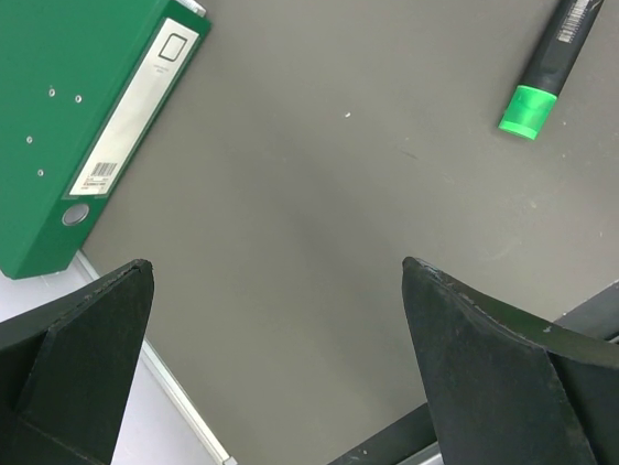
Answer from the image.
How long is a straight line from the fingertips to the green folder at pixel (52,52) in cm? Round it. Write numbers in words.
thirty-five centimetres
